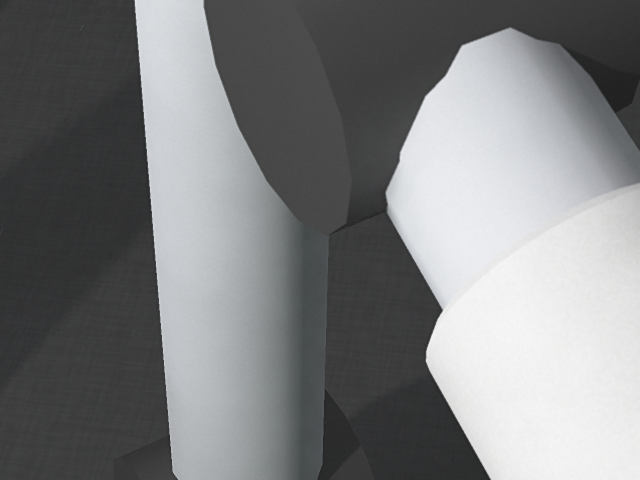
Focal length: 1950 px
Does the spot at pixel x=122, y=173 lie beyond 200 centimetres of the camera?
No
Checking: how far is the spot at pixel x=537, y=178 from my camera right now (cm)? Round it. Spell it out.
Forty centimetres
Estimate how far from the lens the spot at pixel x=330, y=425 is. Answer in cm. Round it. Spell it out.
Seventy centimetres
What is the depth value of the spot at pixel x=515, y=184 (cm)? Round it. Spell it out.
Forty centimetres
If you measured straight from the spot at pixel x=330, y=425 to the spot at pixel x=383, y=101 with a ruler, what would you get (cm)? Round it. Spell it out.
Thirty-one centimetres
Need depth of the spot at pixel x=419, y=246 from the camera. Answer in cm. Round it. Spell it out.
Forty-two centimetres
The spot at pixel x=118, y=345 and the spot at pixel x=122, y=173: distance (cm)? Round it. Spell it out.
Twelve centimetres
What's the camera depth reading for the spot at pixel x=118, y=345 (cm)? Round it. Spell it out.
Ninety-three centimetres
